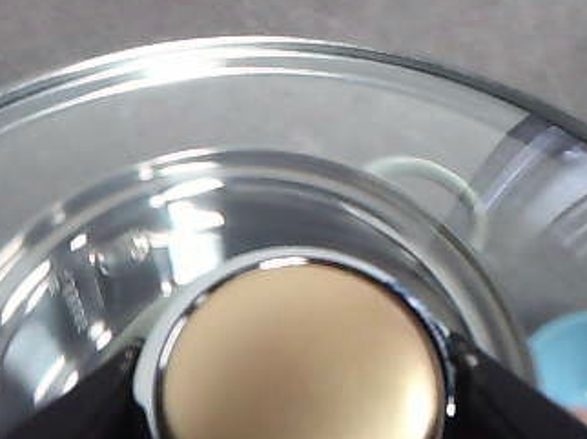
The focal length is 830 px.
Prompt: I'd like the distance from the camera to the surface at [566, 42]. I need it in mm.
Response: 652 millimetres

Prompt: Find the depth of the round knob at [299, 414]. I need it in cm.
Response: 10.3 centimetres

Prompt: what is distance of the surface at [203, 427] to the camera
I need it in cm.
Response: 10.2 centimetres

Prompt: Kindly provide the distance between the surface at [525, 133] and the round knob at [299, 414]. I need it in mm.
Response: 117 millimetres

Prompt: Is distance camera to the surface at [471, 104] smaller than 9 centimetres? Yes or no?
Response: no

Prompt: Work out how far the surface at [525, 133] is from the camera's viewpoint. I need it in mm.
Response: 197 millimetres

